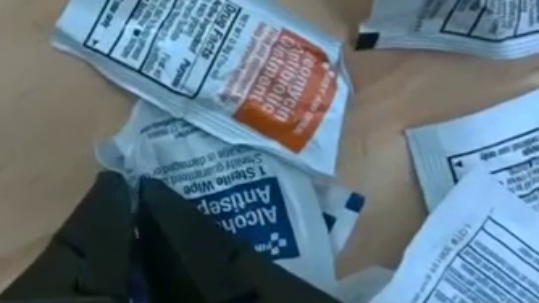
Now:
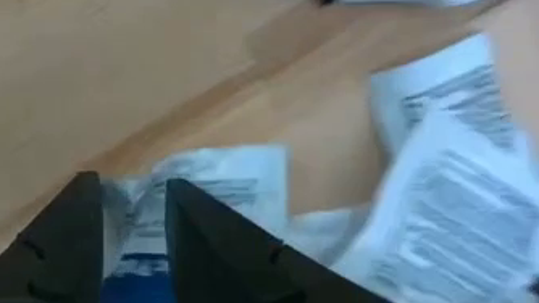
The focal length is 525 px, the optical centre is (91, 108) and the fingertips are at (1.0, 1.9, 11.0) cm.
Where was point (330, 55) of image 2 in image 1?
[363, 104]
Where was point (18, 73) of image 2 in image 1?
[33, 103]
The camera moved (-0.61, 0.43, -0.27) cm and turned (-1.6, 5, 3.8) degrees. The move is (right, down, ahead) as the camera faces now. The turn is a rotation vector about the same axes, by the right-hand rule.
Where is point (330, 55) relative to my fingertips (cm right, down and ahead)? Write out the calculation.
Match in image 1: (363, 104)
Lens distortion: small
With the camera's turn undone = (363, 104) rotated by (1.6, -5, -3.8) degrees = (306, 74)
Parallax in x = 306 - 330 = -24 px
Pixels from centre = 306 - 91 = 215 px
Depth = (focal length * move right - pixels from centre * move ahead) / parallax = (525 * (-0.61) - 215 * (-0.27)) / (-24) = (-320.25 - (-58.05)) / (-24) = -262.2 / (-24) = 10.9 cm
Right of the camera = (x - centre x) * depth / focal length = (330 - 91) * 10.9 / 525 = 5.0 cm
Down from the camera = (y - centre y) * depth / focal length = (55 - 108) * 10.9 / 525 = -1.1 cm
From the fingertips = (right, down, depth) - fingertips = (5.0, -1.1, 10.9) - (1.0, 1.9, 11.0) = (4.0, -3.0, -0.1) cm
Between the fingers? no
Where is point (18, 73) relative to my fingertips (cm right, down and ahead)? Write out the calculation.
Match in image 1: (33, 103)
Lens distortion: small
With the camera's turn undone = (33, 103) rotated by (1.6, -5, -3.8) degrees = (-15, 94)
Parallax in x = -15 - 18 = -33 px
Pixels from centre = -15 - 91 = -106 px
Depth = (focal length * move right - pixels from centre * move ahead) / parallax = (525 * (-0.61) - (-106) * (-0.27)) / (-33) = (-320.25 - 28.62) / (-33) = -348.87 / (-33) = 10.6 cm
Right of the camera = (x - centre x) * depth / focal length = (18 - 91) * 10.6 / 525 = -1.5 cm
Down from the camera = (y - centre y) * depth / focal length = (73 - 108) * 10.6 / 525 = -0.7 cm
From the fingertips = (right, down, depth) - fingertips = (-1.5, -0.7, 10.6) - (1.0, 1.9, 11.0) = (-2.5, -2.6, -0.4) cm
Between the fingers? no
